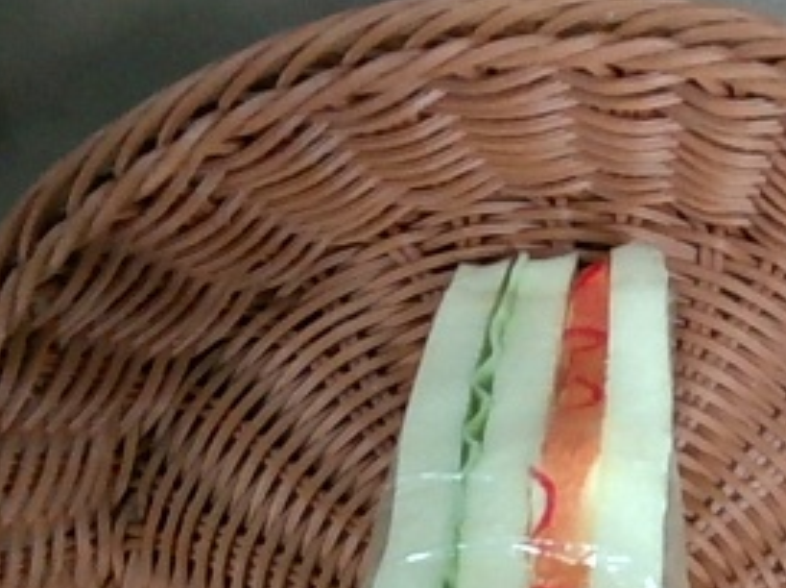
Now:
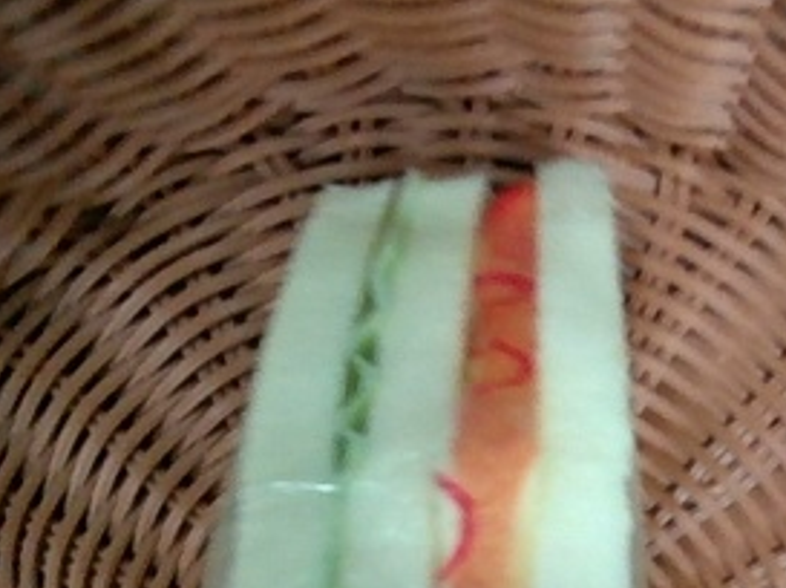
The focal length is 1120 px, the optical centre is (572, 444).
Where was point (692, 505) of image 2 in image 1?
[737, 497]
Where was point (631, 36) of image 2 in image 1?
[678, 151]
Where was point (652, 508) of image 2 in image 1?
[704, 499]
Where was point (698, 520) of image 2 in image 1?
[742, 508]
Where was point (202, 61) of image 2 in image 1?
[359, 182]
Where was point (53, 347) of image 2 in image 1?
[235, 399]
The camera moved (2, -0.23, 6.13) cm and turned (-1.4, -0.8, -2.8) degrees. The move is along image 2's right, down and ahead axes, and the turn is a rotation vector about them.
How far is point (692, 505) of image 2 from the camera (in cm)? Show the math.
Same point in image 1: (737, 497)
Lens distortion: small
Without the rotation = (737, 497) rotated by (1.4, 0.8, 2.8) degrees = (751, 478)
Parallax in x = 751 - 692 = 59 px
Pixels from centre = 751 - 572 = 179 px
Depth = (focal length · move right - pixels from centre · move ahead) / parallax = (1120 · 2 - 179 · 6.13) / 59 = (2240 - 1097.27) / 59 = 1142.73 / 59 = 19.4 cm
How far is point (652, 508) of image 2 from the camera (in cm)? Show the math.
Same point in image 1: (704, 499)
Lens distortion: small
Without the rotation = (704, 499) rotated by (1.4, 0.8, 2.8) degrees = (718, 478)
Parallax in x = 718 - 652 = 66 px
Pixels from centre = 718 - 572 = 146 px
Depth = (focal length · move right - pixels from centre · move ahead) / parallax = (1120 · 2 - 146 · 6.13) / 66 = (2240 - 894.98) / 66 = 1345.02 / 66 = 20.4 cm
